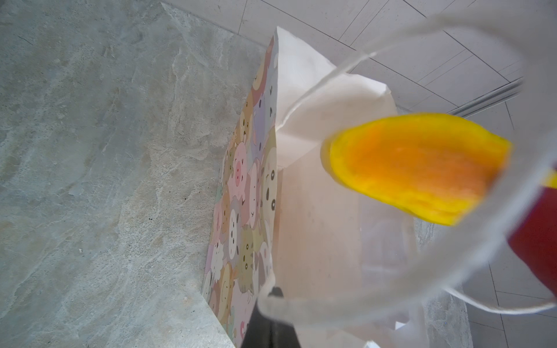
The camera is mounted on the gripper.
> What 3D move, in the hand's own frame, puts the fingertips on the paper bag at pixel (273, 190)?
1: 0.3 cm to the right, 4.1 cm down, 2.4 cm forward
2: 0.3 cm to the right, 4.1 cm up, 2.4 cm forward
2
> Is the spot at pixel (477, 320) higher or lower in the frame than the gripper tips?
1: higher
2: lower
2
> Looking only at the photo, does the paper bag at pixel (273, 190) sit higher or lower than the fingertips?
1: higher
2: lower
1
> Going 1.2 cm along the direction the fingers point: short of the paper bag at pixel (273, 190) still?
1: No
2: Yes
2
